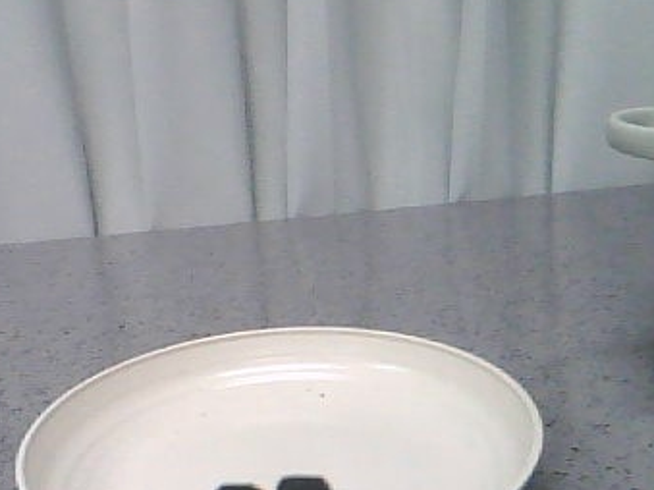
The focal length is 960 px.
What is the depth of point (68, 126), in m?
0.751
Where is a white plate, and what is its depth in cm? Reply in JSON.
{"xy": [423, 433], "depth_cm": 39.1}
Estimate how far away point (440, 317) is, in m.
0.540
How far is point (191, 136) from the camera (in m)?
0.757
